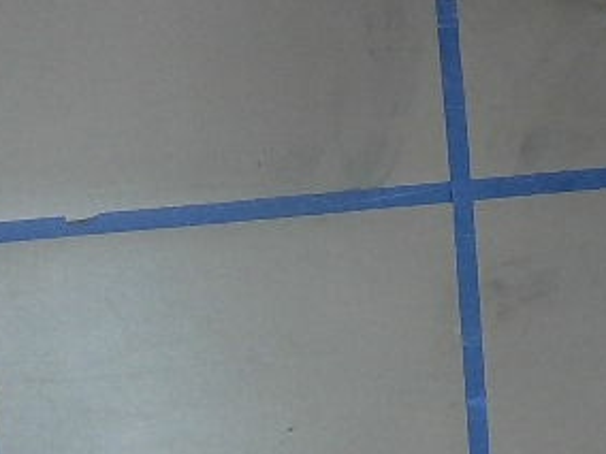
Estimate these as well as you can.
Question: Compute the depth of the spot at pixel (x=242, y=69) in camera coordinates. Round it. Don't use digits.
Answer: Forty-seven centimetres

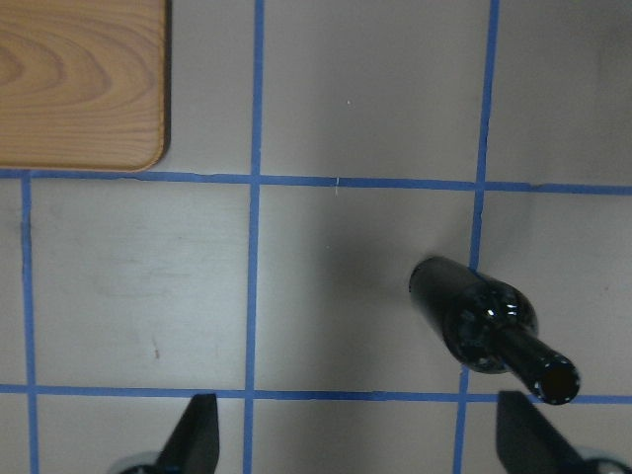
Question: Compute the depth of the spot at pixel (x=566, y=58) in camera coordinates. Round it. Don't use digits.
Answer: Forty-eight centimetres

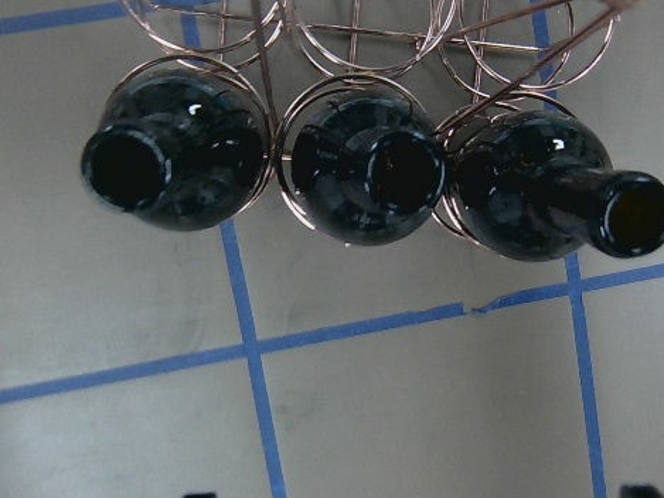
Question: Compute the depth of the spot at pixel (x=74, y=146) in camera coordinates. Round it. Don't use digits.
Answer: Forty-four centimetres

